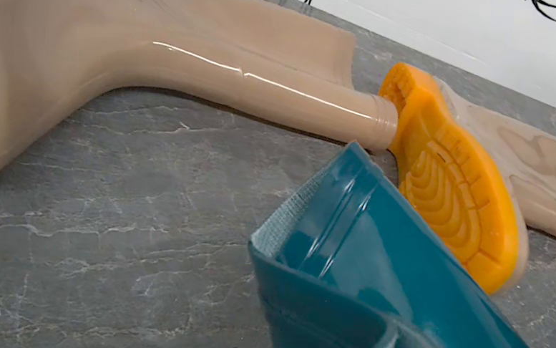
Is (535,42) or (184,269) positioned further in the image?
(535,42)

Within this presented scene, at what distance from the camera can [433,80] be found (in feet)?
1.32

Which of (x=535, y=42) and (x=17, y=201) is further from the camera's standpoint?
(x=535, y=42)

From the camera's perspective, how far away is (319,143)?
0.40 meters

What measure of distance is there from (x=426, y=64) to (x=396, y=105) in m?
0.20

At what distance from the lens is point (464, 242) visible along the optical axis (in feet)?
0.91

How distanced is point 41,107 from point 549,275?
0.37m

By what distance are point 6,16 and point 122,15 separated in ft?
0.27

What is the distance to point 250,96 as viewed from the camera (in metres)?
0.36

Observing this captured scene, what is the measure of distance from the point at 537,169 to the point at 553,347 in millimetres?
190

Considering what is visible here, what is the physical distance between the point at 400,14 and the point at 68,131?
0.44 m

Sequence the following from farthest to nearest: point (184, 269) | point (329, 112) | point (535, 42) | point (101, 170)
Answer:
point (535, 42) → point (329, 112) → point (101, 170) → point (184, 269)

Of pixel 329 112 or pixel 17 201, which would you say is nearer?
pixel 17 201

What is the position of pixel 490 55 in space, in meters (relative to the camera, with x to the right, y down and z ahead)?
(0.305, -0.160, 0.648)

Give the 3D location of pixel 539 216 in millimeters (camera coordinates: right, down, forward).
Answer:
(232, 35, 386)

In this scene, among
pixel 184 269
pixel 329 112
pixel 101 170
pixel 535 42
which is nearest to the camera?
pixel 184 269

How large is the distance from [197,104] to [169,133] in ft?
0.14

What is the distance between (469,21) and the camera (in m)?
0.62

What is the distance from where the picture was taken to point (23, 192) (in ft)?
0.93

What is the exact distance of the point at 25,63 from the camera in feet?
0.87

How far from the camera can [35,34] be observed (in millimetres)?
279

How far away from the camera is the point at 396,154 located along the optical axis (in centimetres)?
40.7

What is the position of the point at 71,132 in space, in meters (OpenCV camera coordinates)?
(-0.115, -0.021, 0.324)
